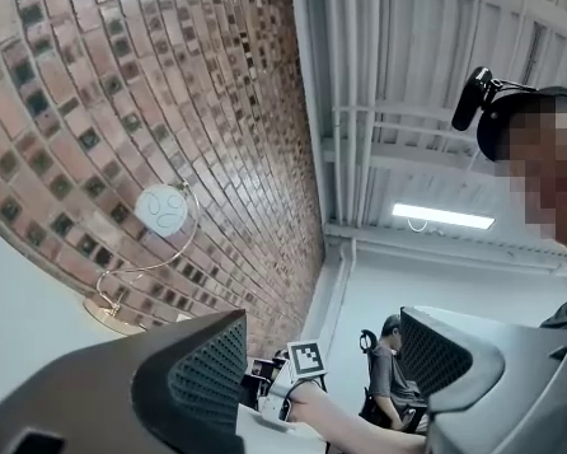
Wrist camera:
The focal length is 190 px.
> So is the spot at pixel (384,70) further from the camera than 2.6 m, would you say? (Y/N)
N
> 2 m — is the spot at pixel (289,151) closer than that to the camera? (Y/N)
Y
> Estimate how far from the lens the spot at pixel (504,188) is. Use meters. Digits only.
1.45
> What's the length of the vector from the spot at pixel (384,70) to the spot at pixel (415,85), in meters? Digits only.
0.33
